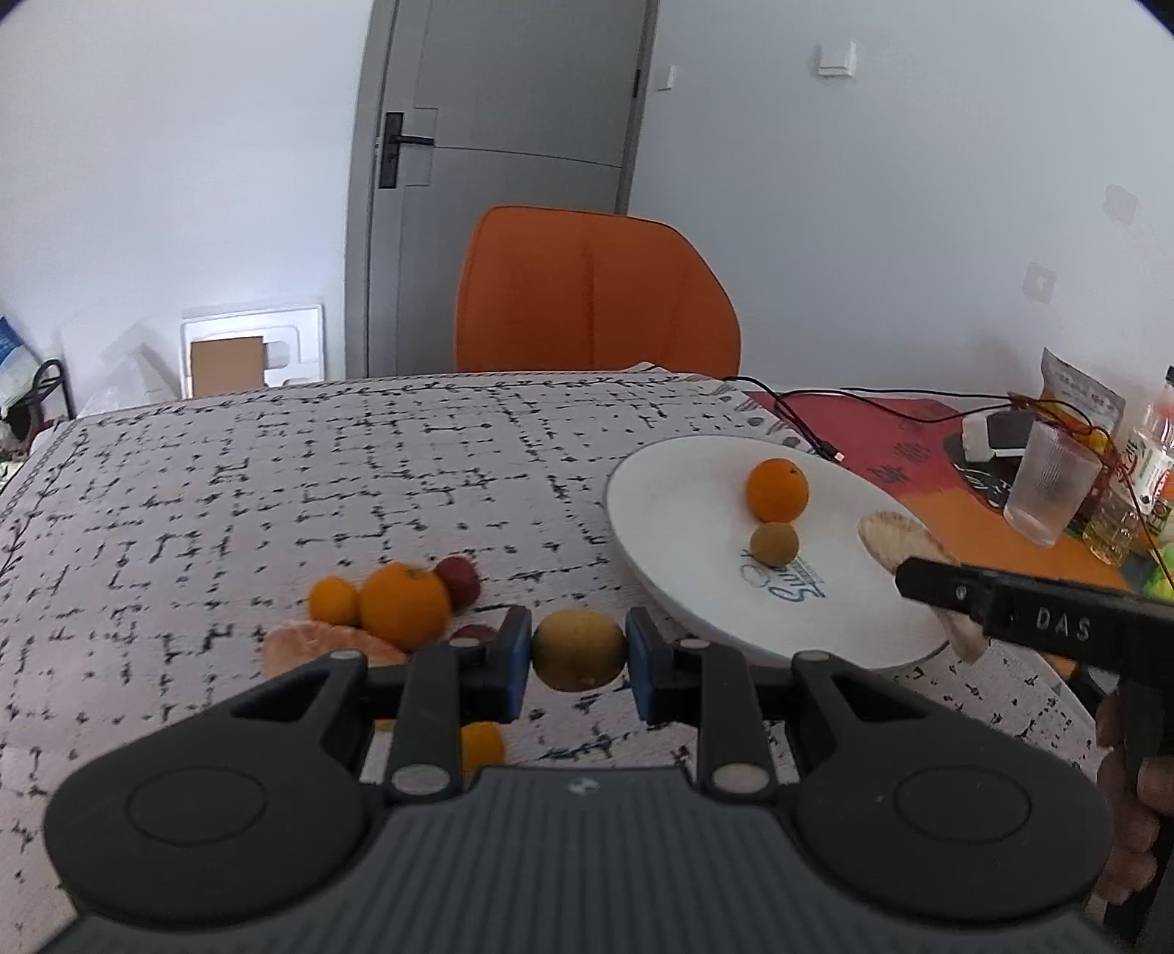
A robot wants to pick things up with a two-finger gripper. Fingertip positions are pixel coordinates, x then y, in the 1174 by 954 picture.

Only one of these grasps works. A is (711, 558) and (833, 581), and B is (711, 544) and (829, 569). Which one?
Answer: B

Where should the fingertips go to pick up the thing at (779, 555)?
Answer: [[729, 543], [814, 568]]

